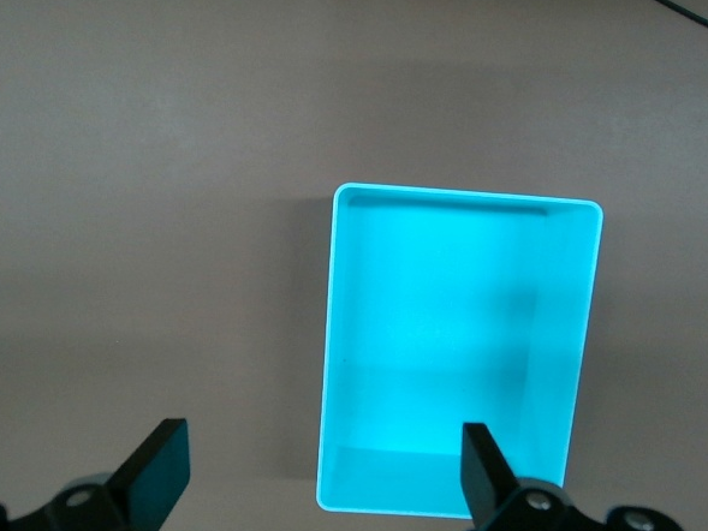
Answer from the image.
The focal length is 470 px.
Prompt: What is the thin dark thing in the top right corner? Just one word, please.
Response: Cable

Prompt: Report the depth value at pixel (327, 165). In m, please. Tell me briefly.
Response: I'd say 0.507 m.

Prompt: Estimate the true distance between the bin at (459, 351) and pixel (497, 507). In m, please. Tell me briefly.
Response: That's roughly 0.434 m.

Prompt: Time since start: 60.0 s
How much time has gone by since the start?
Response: 60.0 seconds

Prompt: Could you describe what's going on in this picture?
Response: A bright blue rectangular tray sits on a plain grey-brown surface, seen from above. Two black gripper fingers reach in from the bottom edge, and a bit of dark cable shows in the top right corner.

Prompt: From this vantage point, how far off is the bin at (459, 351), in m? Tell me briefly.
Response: 0.537 m or so.

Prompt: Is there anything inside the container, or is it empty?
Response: It looks empty.

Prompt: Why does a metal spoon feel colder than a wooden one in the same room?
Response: Metal conducts heat away from your hand faster than wood does.

